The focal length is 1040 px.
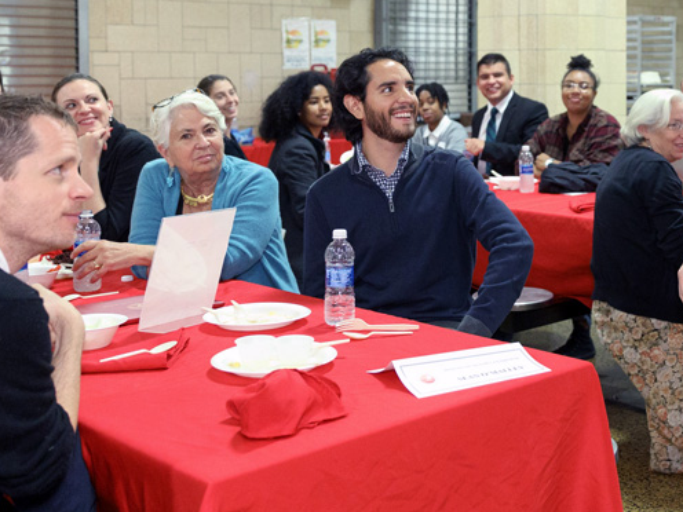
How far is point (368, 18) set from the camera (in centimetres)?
1075

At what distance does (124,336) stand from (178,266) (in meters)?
0.21

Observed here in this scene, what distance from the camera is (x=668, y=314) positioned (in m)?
3.53

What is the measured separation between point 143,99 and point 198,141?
603 centimetres

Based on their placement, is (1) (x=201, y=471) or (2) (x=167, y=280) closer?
(1) (x=201, y=471)

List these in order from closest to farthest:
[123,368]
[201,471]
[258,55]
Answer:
[201,471] < [123,368] < [258,55]

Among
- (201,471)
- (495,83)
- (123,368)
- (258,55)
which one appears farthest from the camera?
(258,55)

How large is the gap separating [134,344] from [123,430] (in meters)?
0.61

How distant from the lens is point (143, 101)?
9.07m

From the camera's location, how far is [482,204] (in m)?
2.95

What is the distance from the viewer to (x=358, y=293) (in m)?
3.04

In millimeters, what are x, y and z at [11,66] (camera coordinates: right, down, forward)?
(-2662, -1543, 8641)

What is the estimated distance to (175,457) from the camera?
64.8 inches

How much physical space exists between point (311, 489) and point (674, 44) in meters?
12.7

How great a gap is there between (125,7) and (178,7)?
1.60 ft

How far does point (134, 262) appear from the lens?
9.82ft

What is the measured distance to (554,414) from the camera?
201 centimetres

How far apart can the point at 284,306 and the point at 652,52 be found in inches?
484

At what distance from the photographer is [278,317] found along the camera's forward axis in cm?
252

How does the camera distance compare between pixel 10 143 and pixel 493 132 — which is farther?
pixel 493 132

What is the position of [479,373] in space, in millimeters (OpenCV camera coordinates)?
(264, 224, 1984)

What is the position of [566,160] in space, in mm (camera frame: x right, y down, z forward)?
(1259, -535, 5732)

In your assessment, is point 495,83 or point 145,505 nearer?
point 145,505
